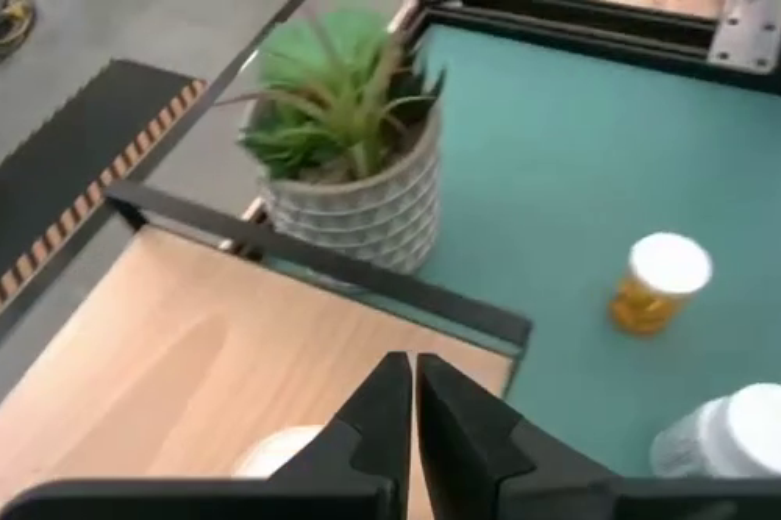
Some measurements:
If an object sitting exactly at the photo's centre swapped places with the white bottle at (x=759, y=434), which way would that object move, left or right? Right.
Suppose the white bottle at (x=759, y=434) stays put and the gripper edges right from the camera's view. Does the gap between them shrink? Yes.
